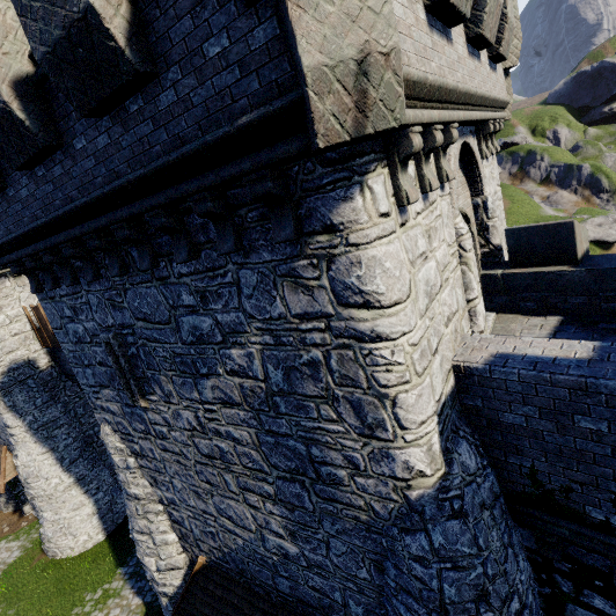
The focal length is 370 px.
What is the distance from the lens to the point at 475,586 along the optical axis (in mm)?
5205

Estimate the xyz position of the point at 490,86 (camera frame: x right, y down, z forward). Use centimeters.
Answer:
(409, -499, 804)

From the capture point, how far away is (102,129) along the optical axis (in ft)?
15.8

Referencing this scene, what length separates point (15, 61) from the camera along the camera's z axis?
4943mm

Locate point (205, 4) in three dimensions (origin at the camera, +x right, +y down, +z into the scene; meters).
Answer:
(-0.97, -2.86, 3.32)

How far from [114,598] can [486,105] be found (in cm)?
2207

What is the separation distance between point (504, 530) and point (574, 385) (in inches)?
99.5

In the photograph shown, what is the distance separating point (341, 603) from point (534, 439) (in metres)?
4.99

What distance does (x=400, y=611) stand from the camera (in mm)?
6101

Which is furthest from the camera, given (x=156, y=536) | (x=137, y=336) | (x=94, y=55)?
(x=156, y=536)

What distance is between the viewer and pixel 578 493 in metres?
5.34

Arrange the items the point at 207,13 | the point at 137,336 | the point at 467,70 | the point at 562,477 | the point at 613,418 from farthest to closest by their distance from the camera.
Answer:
the point at 137,336 > the point at 467,70 > the point at 562,477 > the point at 613,418 > the point at 207,13

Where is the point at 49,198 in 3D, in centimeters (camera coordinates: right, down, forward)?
(-447, -190, 629)

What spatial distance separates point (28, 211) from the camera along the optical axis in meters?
6.89

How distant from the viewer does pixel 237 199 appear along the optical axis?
4.71 m

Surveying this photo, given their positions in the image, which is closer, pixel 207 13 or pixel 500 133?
pixel 207 13

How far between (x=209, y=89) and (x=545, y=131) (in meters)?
72.4

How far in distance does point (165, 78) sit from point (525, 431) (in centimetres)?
656

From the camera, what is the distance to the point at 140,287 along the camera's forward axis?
677 cm

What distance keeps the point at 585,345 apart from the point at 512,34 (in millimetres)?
7825

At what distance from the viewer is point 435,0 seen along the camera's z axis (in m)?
4.17

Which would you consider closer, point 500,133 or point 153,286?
point 153,286

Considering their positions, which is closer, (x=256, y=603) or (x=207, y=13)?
(x=207, y=13)
